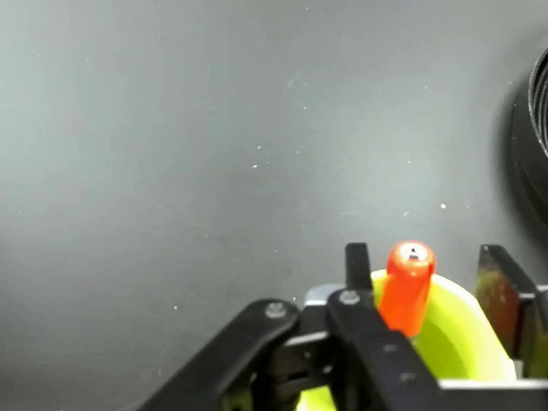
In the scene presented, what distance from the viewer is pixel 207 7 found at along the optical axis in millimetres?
346

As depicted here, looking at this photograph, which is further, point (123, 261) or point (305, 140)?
point (305, 140)

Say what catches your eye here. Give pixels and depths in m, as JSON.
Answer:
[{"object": "pen", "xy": [403, 299], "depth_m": 0.156}]

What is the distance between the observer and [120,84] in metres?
0.33

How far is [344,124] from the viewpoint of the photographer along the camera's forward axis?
32.1cm

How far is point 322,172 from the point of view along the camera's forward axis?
0.31 meters

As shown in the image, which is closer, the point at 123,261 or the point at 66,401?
the point at 66,401

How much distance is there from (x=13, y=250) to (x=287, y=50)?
0.20m

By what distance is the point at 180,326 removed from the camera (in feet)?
0.91

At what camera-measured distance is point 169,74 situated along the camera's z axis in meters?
0.33

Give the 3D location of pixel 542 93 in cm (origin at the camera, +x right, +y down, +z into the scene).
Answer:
(17.5, -7.4, 30.5)

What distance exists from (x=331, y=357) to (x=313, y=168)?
202 mm

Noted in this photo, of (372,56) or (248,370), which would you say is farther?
(372,56)

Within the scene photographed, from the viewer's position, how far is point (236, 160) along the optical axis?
0.31 m

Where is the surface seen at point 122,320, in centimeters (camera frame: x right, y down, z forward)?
(-8.1, 6.2, 27.8)

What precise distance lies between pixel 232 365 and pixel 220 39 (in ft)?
0.92

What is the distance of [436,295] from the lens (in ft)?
0.63

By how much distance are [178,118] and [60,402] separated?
17.1 centimetres
